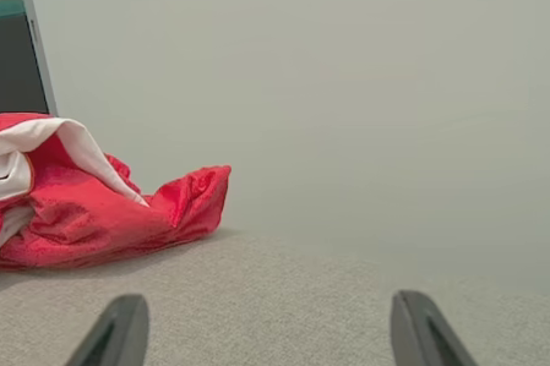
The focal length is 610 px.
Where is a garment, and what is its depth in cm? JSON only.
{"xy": [1, 195], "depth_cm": 39.9}
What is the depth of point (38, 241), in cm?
41.7
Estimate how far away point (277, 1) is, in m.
0.70
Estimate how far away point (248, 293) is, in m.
0.39
